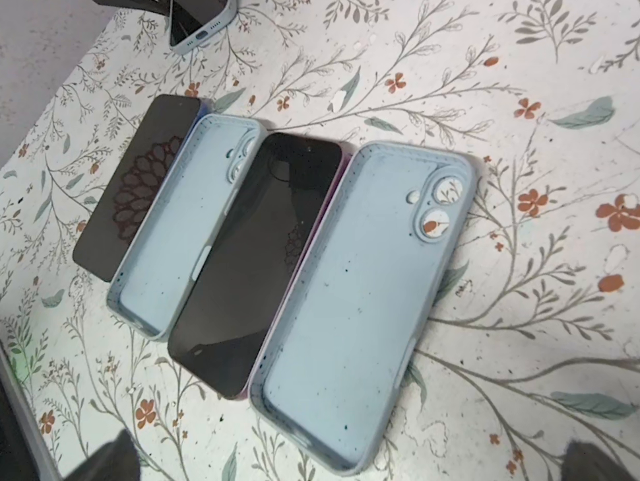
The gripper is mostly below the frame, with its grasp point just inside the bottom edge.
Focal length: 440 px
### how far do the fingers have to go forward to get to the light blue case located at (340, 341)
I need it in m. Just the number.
0.109

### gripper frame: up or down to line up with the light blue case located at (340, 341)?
down

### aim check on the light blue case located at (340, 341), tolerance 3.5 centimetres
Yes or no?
No

